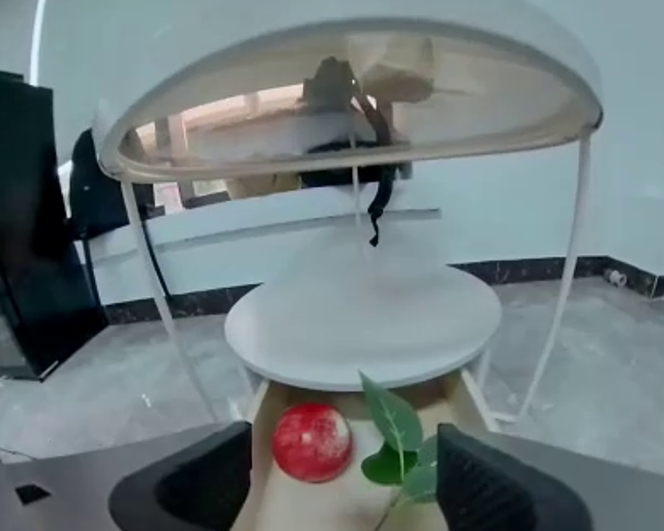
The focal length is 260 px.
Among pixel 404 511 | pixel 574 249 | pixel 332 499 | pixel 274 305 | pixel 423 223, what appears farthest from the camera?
pixel 423 223

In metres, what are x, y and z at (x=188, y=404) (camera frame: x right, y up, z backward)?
(-0.326, -0.301, -0.482)

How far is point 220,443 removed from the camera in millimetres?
59

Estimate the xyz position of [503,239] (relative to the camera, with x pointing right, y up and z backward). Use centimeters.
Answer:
(62.8, 11.2, -85.0)

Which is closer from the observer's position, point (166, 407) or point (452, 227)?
point (166, 407)

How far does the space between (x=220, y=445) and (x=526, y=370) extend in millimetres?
620

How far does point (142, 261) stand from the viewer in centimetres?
29.1

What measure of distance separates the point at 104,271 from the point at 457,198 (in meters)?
1.39

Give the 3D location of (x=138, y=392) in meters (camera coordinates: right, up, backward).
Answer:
(-0.499, -0.307, -0.520)

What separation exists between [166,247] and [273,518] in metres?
0.93

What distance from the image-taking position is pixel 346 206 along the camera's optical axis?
0.82m

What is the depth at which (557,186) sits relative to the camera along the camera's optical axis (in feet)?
2.55

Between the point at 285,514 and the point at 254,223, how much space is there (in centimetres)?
78.5

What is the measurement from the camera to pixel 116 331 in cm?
89.7

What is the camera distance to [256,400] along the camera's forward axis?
9.90 inches

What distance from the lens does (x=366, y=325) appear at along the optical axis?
1.070ft

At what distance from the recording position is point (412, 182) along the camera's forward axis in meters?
0.80

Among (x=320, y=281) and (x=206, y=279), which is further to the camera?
(x=206, y=279)

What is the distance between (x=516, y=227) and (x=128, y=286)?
5.040 ft

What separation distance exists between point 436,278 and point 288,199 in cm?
53.6

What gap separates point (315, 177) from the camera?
0.81 metres

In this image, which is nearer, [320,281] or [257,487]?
[257,487]

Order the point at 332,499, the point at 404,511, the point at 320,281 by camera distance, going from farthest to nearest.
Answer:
the point at 320,281
the point at 332,499
the point at 404,511
